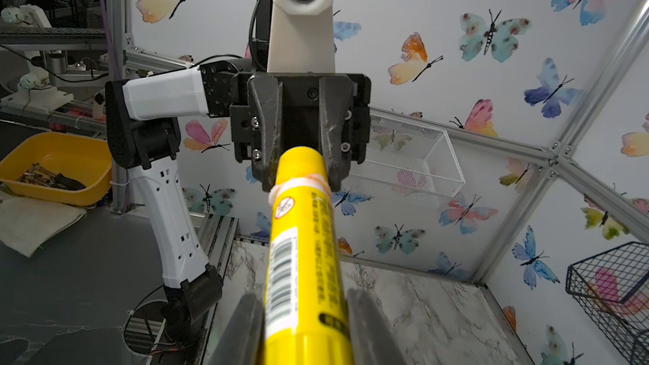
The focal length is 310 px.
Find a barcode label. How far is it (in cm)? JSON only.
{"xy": [281, 304], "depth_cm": 7.5}
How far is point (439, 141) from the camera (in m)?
0.700
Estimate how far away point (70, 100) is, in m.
1.189
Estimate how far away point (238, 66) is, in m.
0.317
